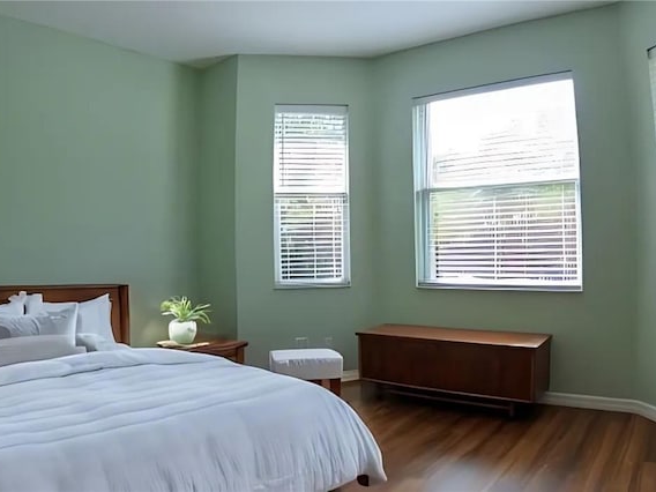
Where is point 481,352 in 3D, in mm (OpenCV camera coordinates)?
(1078, 752, 3893)

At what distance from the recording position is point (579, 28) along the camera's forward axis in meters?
4.06

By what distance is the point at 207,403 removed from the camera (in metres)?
2.29

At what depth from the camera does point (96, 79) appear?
4473mm

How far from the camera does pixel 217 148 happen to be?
504cm

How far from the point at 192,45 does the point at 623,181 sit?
352 cm

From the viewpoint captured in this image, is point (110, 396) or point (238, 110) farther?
point (238, 110)

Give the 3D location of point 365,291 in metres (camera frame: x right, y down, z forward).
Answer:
(0.34, 0.41, 5.00)

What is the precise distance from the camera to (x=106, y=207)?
14.8 feet

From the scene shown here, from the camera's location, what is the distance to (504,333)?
4.26 m

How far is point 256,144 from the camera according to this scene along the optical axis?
4.89 metres

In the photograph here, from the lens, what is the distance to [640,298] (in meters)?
3.82

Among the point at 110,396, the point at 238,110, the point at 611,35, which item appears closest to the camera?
the point at 110,396

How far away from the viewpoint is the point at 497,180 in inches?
175

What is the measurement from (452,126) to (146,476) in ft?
12.2

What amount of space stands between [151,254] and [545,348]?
326cm

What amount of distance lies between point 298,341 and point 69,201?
2.17 meters

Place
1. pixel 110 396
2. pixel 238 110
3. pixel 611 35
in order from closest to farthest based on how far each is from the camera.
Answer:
1. pixel 110 396
2. pixel 611 35
3. pixel 238 110

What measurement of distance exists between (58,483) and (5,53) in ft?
11.2

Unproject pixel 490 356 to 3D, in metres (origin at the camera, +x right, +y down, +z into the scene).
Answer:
(1.13, 0.77, 3.86)

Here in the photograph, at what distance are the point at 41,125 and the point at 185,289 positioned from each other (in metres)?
1.78

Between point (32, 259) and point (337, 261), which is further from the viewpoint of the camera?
point (337, 261)
